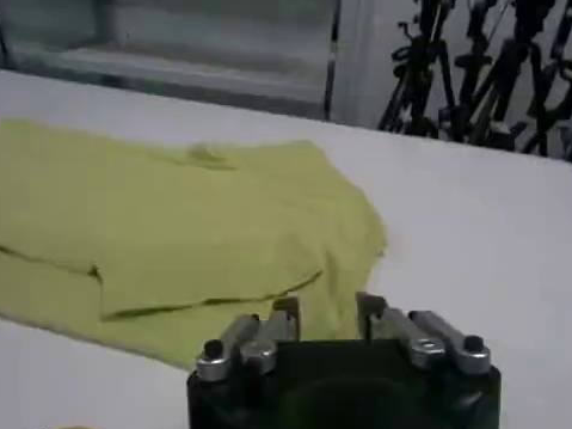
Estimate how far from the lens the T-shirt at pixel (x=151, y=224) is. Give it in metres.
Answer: 0.380 metres
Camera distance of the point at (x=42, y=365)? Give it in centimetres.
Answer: 24.3 centimetres
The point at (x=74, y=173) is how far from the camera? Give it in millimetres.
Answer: 462 millimetres
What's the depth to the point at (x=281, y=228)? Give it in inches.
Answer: 14.9 inches
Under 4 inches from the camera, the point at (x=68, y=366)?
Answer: No
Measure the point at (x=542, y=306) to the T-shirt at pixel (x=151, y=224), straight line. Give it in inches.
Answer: 13.7 inches
